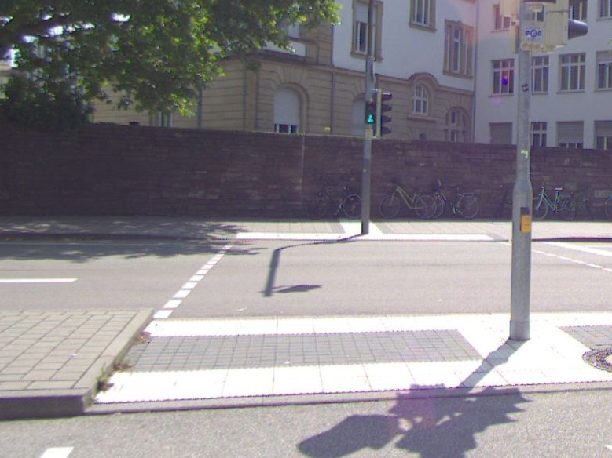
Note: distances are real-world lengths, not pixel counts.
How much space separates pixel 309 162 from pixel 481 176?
532cm

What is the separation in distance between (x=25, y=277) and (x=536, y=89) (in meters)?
34.7

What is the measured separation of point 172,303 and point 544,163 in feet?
60.3

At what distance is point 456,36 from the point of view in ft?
142

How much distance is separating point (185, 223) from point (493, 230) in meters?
7.44

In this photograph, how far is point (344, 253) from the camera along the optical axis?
13256 mm

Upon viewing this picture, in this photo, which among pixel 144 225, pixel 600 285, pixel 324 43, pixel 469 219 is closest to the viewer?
pixel 600 285

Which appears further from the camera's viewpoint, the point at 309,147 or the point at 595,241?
the point at 309,147

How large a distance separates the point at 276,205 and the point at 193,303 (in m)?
14.7

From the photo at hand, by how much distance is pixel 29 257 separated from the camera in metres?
12.6

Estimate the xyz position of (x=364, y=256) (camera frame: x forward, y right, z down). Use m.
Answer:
(12.62, 0.95, 0.42)

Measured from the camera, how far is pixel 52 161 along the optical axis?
2154 centimetres

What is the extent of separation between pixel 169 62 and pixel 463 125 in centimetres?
2388

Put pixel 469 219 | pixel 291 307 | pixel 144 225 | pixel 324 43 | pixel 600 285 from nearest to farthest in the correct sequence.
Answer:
pixel 291 307 < pixel 600 285 < pixel 144 225 < pixel 469 219 < pixel 324 43

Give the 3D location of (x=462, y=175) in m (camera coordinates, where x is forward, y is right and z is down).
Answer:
(23.32, 4.74, -1.56)

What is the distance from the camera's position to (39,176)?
21.4m

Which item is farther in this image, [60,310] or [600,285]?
[600,285]

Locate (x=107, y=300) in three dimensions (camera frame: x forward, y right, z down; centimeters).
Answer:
(825, -187, 66)

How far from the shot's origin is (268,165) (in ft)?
73.2

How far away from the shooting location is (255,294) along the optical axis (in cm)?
851

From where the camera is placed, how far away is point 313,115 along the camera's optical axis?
121ft

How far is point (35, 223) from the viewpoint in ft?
63.1
